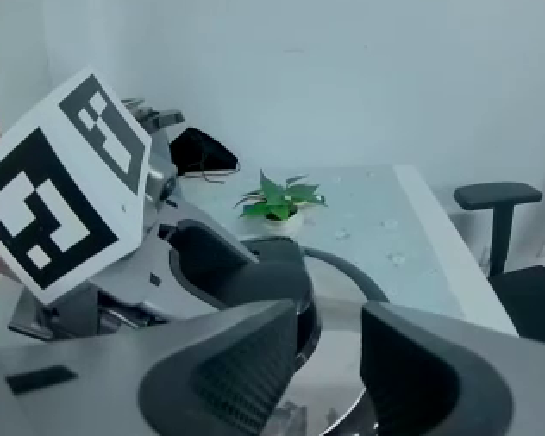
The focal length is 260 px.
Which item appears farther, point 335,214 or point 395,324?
point 335,214

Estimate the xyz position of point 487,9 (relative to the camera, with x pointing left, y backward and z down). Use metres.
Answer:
(-0.496, -0.360, -0.499)

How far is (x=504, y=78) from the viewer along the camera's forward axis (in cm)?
43.3

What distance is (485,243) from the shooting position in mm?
699

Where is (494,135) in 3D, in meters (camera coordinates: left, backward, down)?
(-0.596, -0.518, -0.213)

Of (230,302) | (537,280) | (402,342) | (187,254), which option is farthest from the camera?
(537,280)

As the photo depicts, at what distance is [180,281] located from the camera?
0.497 feet

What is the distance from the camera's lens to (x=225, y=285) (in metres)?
0.202

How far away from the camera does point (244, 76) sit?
0.603m

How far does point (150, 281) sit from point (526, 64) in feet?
2.839

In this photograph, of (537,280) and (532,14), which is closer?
(532,14)

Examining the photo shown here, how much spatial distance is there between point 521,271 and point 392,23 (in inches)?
31.87

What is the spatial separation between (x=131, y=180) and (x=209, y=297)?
81mm

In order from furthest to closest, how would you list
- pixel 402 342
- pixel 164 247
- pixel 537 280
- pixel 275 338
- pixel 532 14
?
pixel 537 280 > pixel 532 14 > pixel 164 247 > pixel 275 338 > pixel 402 342

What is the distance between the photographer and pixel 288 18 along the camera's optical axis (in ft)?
1.656

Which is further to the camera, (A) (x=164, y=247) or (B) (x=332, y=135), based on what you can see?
(B) (x=332, y=135)

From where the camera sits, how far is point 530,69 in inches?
15.56

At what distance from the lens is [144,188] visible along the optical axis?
0.126 m

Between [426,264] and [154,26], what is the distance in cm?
82.1

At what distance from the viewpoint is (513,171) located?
21.74 inches

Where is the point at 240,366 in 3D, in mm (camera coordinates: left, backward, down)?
(12, -84, 49)

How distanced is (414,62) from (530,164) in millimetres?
494

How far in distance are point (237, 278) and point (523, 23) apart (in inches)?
33.09
